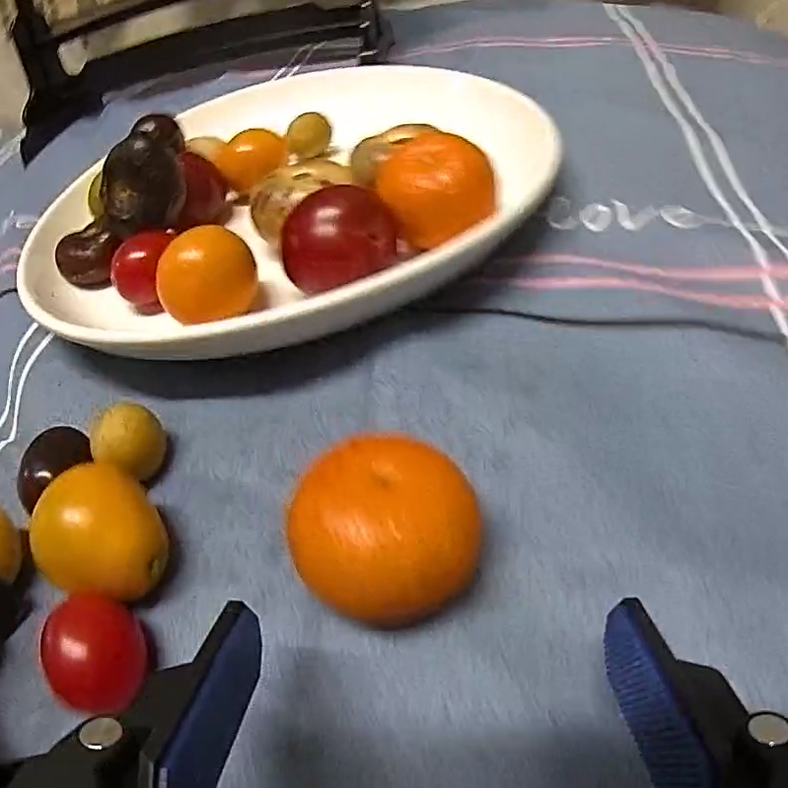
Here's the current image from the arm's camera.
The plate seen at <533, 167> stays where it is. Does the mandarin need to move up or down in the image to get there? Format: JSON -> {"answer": "up"}
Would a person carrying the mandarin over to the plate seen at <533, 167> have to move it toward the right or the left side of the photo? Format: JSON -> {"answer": "right"}
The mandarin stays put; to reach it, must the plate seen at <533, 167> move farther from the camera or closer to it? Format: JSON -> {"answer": "closer"}
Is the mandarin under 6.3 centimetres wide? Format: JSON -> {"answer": true}
